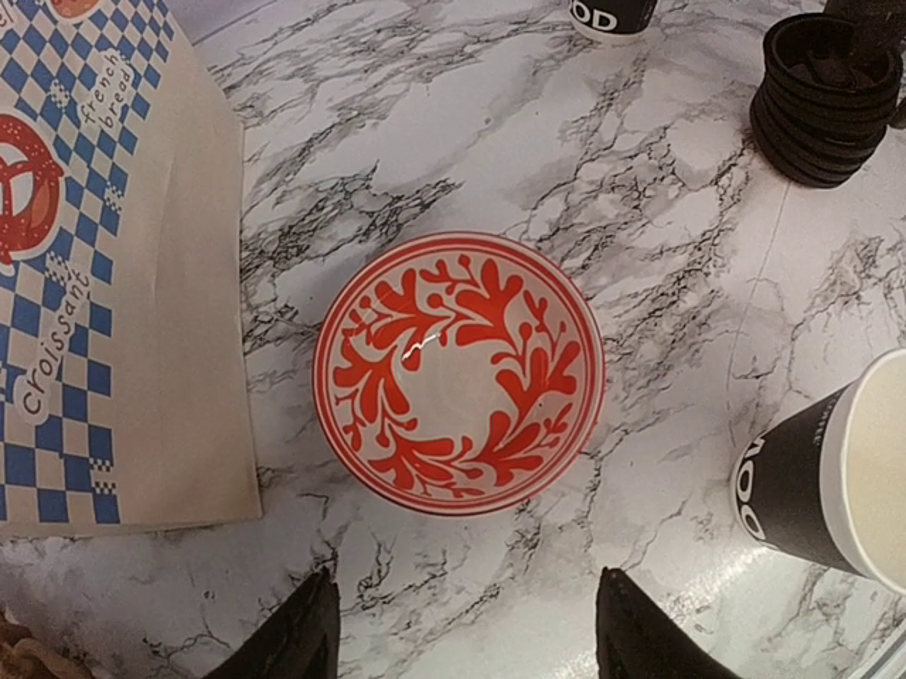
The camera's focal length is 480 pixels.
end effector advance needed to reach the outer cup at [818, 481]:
3.3 cm.
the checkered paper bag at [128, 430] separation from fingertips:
13.6 cm.
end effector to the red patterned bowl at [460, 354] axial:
14.5 cm.
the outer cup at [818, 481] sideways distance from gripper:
11.8 cm to the right.
